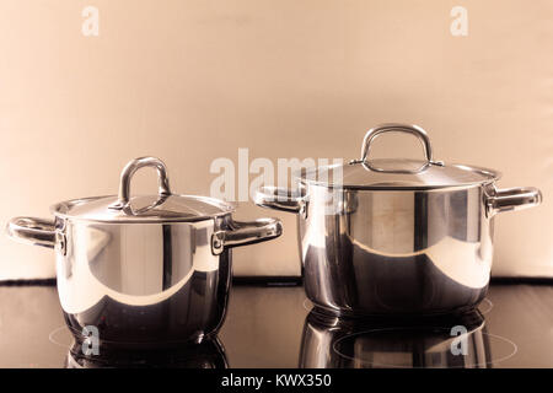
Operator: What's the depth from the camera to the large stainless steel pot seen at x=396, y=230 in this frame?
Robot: 53.0 in
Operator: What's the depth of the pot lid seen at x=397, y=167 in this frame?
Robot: 54.6 in
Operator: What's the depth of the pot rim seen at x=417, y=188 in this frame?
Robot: 52.5 in
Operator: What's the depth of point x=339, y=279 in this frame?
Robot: 54.3 in
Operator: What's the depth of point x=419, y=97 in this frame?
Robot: 62.2 in
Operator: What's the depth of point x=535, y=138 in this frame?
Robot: 62.7 in
